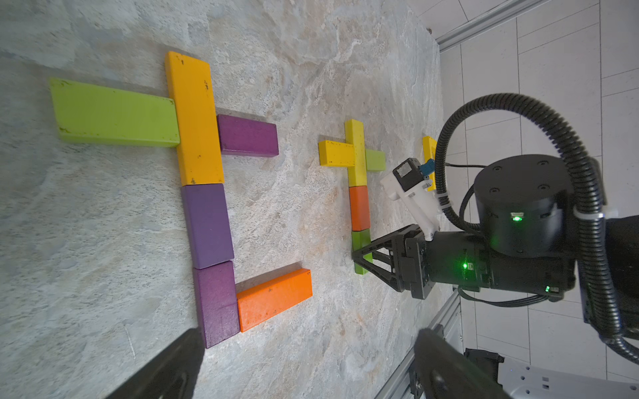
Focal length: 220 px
The foot block at (276, 295) width? A rough figure will do. 32 mm.
Estimate the actual length of the foot block at (276, 295). A rough figure will do. 82 mm.
Okay, the foot block at (276, 295) versus the yellow-orange block at (187, 71): which one's closer to the camera? The yellow-orange block.
